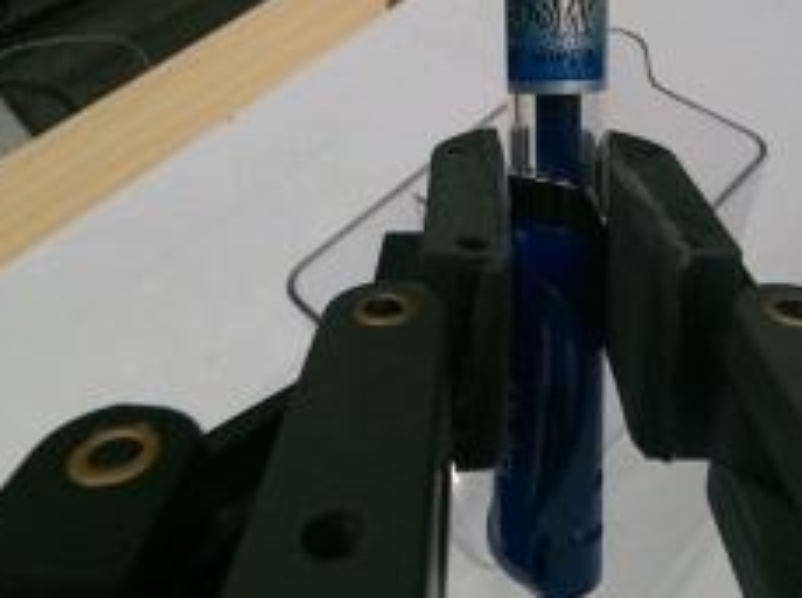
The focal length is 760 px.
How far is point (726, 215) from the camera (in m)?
0.217
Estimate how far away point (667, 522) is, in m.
0.235
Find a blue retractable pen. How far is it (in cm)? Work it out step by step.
Location: (548, 477)
Endpoints: (513, 186), (597, 187)
Span in pixels = √((597 - 513)² + (187 - 186)²) = 84 px
Actual span ≈ 1.1 cm
Depth = focal length · actual span / span in pixels = 760 · 1.1 / 84 = 10.0 cm
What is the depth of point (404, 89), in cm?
37.8
